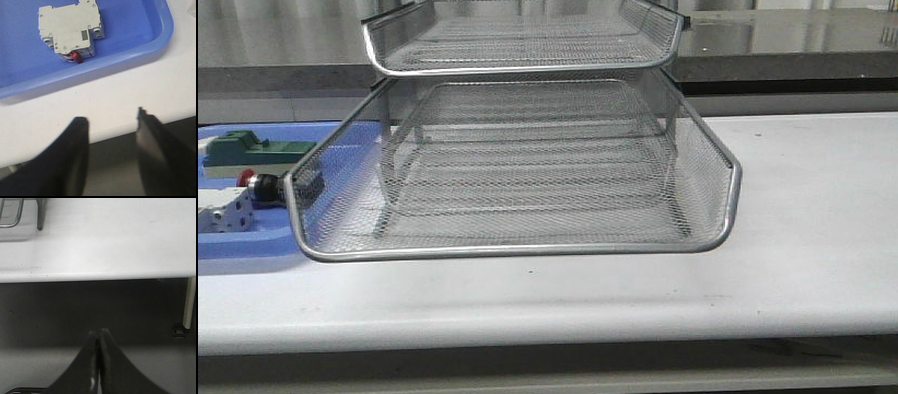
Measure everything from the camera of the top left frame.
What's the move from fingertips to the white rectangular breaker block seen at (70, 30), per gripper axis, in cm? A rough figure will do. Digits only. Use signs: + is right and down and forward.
-5, -1, 21
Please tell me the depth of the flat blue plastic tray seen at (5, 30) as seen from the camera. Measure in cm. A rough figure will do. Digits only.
36
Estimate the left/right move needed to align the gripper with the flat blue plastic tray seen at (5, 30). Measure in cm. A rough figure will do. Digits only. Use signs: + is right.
-14
